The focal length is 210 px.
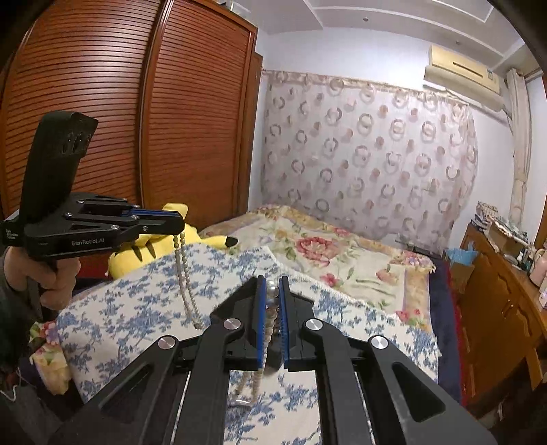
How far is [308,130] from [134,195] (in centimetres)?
178.0

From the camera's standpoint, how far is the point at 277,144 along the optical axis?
7.243ft

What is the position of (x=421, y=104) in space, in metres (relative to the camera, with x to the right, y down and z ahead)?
(1.400, -1.187, 1.334)

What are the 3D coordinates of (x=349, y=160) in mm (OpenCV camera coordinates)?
(762, -699, 1900)

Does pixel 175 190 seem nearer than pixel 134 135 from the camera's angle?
No

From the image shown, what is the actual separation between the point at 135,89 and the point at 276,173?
1.84 m

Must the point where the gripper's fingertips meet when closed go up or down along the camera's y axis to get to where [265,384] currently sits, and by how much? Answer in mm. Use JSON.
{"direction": "down", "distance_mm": 188}

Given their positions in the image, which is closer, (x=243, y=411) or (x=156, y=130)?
(x=243, y=411)

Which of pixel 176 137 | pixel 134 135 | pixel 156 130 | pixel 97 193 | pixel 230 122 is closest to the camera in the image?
pixel 97 193

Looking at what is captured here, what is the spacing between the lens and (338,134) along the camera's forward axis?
1.87m

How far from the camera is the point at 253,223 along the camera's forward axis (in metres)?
1.35

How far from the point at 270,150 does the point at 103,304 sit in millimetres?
2254

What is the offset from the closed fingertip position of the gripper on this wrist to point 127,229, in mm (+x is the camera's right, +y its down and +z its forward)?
(-113, -38, 6)

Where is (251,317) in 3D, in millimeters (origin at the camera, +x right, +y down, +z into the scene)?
(-9, 38, 86)

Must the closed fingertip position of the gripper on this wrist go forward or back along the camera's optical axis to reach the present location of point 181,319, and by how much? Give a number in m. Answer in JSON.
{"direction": "forward", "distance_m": 0.211}

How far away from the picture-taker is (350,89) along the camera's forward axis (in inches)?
64.24

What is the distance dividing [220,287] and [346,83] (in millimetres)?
2162

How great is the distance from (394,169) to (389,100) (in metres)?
0.69

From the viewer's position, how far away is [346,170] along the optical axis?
6.413 ft

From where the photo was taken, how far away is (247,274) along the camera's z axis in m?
0.49

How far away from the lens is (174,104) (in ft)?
2.64

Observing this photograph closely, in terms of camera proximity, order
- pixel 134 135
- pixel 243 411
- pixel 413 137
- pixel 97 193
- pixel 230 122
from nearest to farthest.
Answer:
pixel 243 411 → pixel 97 193 → pixel 134 135 → pixel 230 122 → pixel 413 137

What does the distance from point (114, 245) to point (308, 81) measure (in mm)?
2348

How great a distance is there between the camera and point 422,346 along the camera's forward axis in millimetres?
298

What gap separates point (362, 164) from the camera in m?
1.85

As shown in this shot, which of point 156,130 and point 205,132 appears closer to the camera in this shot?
point 156,130

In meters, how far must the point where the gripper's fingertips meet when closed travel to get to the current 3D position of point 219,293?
0.33
